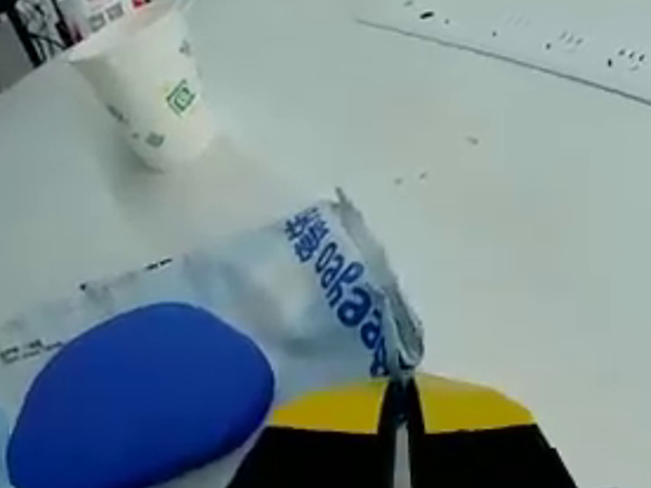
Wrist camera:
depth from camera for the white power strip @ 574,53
About 25 centimetres from the camera.
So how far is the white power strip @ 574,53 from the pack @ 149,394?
About 28 centimetres, straight-line.
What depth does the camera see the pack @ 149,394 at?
16 centimetres from the camera.
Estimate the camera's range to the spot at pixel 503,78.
I'd say 26 centimetres.
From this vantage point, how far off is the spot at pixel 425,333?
Roughly 17 centimetres.
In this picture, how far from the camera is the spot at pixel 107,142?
The spot at pixel 107,142 sits about 35 centimetres away.
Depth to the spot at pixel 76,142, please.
Close to 37 centimetres.
